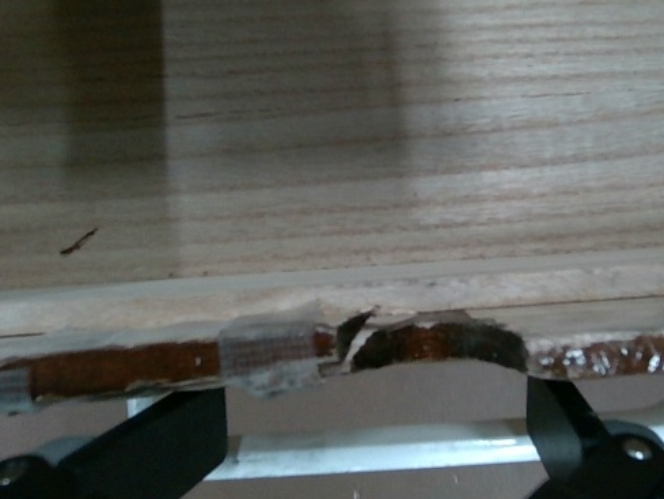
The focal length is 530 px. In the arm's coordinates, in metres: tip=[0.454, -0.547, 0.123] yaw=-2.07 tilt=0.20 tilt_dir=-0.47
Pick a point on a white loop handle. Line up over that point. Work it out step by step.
White loop handle: pixel (443, 443)
Going straight down, the gripper lands at: (373, 377)
Gap right in the picture: about 0.023 m
Gap up in the picture: about -0.032 m
Picture right, in the arm's axes = (cos(yaw), sin(yaw)) = (cos(-2.07), sin(-2.07)) = (-0.479, -0.878)
Picture up, in the arm's axes = (-sin(yaw), cos(yaw)) = (0.878, -0.479)
Move = gap right * picture right + gap up * picture up = 0.023 * (-0.479, -0.878) + (-0.032) * (0.878, -0.479) = (-0.039, -0.005) m
New position = tip + move = (0.454, -0.547) + (-0.039, -0.005) = (0.415, -0.552) m
Distance to move = sqrt((-0.039)^2 + (-0.005)^2) = 0.039 m
Lined up already (within 0.02 m)? 0.039 >= 0.02, so no
